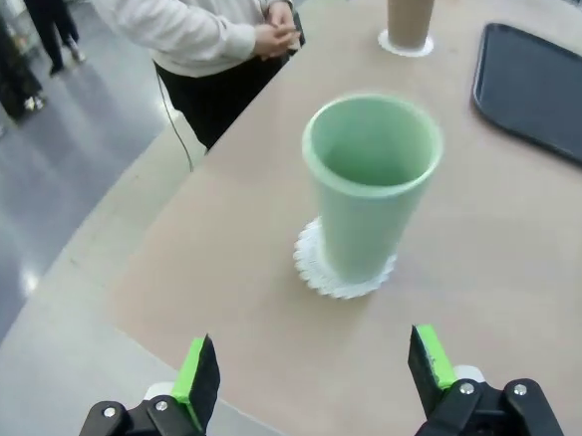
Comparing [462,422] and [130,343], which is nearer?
[462,422]

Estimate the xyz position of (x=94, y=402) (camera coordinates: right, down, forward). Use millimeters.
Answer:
(-752, 702, 1101)

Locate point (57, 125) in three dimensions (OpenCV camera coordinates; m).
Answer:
(-1.581, -0.614, 2.023)

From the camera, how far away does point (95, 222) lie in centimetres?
153.8

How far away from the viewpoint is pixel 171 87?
2.429ft

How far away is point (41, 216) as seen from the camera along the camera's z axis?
5.297 ft

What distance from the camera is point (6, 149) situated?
1.988 m

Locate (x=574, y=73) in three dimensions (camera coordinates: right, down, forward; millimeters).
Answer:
(533, -273, 488)

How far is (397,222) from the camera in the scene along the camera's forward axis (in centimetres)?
23.5

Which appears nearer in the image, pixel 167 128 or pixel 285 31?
pixel 285 31

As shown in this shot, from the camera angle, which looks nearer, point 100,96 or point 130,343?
point 130,343

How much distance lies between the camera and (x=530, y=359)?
0.918ft

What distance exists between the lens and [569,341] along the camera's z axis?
0.915ft

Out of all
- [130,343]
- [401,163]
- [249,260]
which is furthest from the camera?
[130,343]

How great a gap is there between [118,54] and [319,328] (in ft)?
9.303

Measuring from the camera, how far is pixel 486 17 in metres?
0.598

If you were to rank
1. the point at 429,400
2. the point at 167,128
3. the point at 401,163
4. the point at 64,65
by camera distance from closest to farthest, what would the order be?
the point at 429,400 < the point at 401,163 < the point at 167,128 < the point at 64,65

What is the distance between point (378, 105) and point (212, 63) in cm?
52.1

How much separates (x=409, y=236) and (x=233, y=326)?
19.9 cm

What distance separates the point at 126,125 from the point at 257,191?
1.808 meters

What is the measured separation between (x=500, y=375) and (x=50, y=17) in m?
3.222

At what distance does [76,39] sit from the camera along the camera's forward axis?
2389 mm

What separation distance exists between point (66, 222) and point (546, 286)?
6.176 feet
